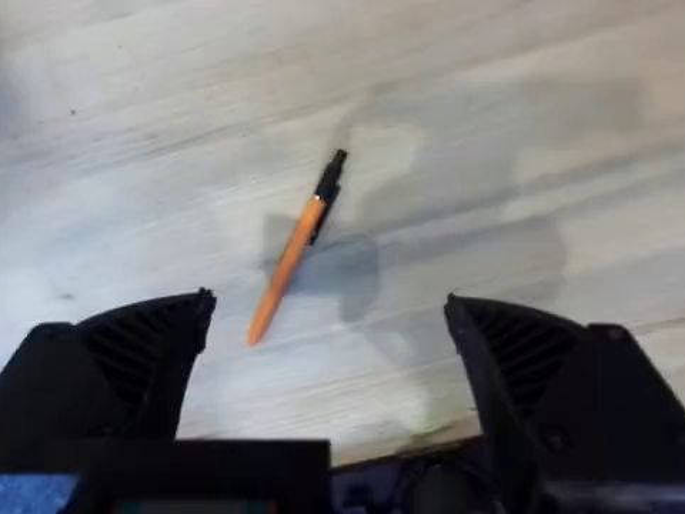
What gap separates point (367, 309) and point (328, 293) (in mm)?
29

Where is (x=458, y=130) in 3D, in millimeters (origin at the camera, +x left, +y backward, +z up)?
(-74, -336, 81)

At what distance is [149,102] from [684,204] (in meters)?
0.353

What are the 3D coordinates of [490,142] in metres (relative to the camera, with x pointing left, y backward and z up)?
(-0.094, -0.337, 0.074)

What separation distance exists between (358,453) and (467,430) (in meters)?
0.081

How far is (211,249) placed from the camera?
359 millimetres

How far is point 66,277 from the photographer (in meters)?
0.367

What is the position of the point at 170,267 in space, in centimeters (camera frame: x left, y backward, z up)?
(12.1, -36.3, -0.7)

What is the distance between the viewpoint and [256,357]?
0.375 metres

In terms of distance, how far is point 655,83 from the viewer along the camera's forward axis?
325 millimetres

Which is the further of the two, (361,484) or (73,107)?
(361,484)

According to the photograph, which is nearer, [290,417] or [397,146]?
[397,146]

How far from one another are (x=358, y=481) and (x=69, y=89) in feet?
1.108

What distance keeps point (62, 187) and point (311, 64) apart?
19.1 cm

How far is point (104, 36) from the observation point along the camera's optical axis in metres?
0.331

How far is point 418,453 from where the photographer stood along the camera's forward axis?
15.18 inches

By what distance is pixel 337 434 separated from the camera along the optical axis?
15.20 inches

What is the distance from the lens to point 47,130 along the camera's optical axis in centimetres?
34.5

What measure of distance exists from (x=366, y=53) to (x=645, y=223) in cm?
21.1

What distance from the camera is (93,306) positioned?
1.220ft
